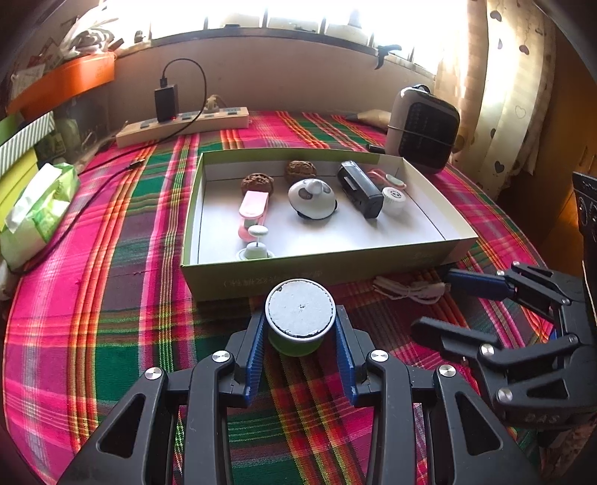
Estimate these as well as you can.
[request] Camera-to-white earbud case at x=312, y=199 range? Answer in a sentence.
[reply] The camera is 19.4 centimeters from the white earbud case at x=312, y=199.
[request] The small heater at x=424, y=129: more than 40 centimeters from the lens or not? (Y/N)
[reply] N
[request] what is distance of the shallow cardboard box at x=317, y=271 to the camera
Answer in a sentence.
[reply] Its depth is about 13.5 centimeters.
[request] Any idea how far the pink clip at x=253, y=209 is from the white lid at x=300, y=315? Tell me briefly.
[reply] Approximately 8.9 centimeters.
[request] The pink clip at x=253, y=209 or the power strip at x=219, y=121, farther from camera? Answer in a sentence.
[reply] The power strip lies farther out.
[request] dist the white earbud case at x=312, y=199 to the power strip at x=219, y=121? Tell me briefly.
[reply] Around 27.2 centimeters.
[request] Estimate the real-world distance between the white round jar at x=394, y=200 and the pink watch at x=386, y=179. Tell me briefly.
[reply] Around 3.7 centimeters.
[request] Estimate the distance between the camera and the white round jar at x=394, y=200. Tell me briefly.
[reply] Somewhere near 21.2 centimeters.
